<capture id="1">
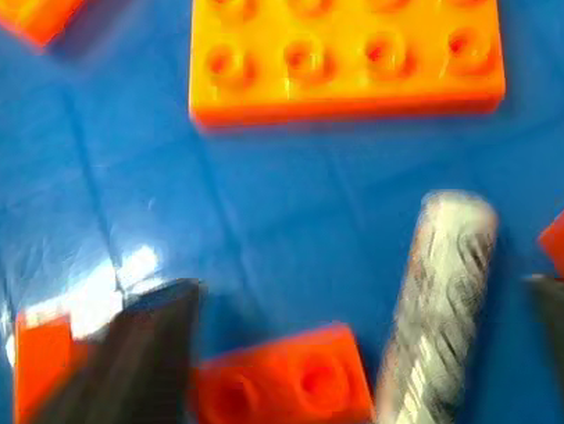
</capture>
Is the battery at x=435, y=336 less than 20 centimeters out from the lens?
Yes.
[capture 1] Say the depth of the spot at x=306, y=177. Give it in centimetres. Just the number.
12
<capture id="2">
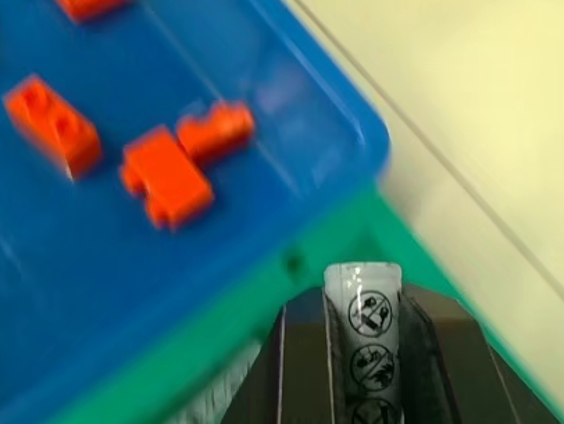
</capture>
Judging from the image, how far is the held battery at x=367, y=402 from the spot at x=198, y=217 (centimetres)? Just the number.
14
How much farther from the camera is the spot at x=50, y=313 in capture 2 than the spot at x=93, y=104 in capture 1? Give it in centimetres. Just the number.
6
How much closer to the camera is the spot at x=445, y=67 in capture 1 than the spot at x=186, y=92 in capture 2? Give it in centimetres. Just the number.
12
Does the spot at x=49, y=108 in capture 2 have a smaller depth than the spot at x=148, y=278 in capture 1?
No.
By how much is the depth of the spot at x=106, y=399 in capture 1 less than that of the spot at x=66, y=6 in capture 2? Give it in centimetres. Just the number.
16
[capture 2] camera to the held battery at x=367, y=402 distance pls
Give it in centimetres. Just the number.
8
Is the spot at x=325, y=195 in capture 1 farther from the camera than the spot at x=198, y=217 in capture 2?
No.
